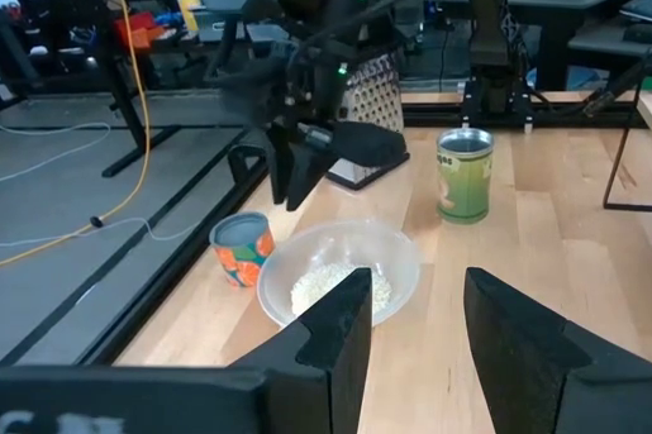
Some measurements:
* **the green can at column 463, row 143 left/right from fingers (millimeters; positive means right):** 91
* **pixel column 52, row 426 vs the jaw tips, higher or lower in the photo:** lower
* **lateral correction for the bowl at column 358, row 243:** left
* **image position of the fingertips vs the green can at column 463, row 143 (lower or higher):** lower
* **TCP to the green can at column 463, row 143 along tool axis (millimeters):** 396
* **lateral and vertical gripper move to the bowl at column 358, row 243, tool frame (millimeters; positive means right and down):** (-33, 134)
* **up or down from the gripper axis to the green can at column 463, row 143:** down
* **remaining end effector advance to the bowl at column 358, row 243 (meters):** 0.32
